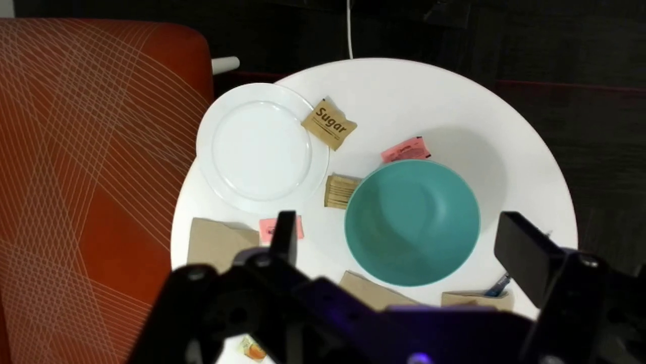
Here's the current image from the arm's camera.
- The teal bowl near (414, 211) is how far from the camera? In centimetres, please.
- Roughly 53.2 cm.
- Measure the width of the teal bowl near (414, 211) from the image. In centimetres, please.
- Roughly 17.0 cm.
